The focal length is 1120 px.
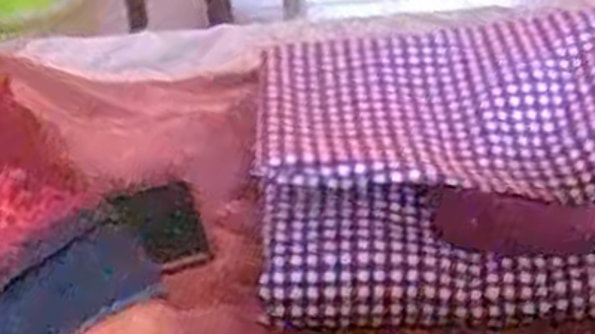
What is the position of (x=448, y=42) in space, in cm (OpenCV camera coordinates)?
(10.6, -8.7, 78.5)

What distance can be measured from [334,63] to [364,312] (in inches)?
7.51

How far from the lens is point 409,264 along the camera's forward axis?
676mm

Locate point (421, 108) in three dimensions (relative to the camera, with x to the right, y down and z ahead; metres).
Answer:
(0.082, -0.039, 0.744)

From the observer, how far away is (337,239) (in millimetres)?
689

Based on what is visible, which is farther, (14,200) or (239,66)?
(239,66)

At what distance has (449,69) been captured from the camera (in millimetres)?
767

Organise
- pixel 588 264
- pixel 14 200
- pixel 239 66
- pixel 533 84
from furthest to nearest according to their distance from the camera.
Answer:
1. pixel 239 66
2. pixel 533 84
3. pixel 588 264
4. pixel 14 200

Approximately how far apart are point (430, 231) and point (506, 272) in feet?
0.169

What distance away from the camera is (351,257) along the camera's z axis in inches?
26.91

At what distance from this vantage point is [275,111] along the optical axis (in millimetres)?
726

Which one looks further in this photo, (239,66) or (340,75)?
(239,66)

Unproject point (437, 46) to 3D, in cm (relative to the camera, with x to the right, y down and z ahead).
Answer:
(9.9, -8.5, 78.8)

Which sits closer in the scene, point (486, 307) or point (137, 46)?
point (486, 307)

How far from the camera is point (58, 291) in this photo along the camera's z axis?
309 millimetres

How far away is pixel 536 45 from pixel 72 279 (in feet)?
1.721

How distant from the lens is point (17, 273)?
1.014 feet

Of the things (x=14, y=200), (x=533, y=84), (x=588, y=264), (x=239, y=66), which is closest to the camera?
(x=14, y=200)

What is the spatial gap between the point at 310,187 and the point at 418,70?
0.134 m

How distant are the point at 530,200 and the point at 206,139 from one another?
0.846ft

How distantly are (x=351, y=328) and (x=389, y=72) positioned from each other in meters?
0.193

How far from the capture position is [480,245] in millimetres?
672

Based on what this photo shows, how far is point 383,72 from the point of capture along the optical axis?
2.524 ft
